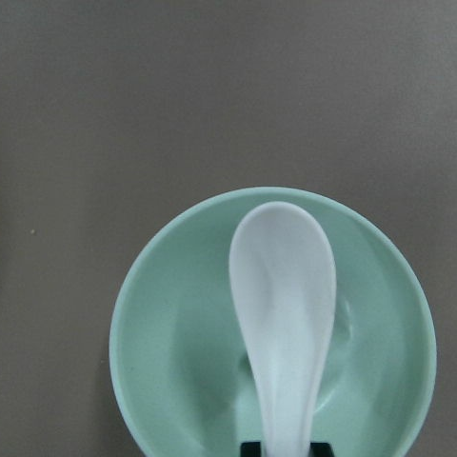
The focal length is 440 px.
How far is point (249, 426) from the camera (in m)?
0.218
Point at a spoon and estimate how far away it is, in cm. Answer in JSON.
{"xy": [282, 305], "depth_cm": 16.4}
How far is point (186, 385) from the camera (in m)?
0.217
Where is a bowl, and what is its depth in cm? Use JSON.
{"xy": [146, 334], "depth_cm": 20.4}
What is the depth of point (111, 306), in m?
0.245
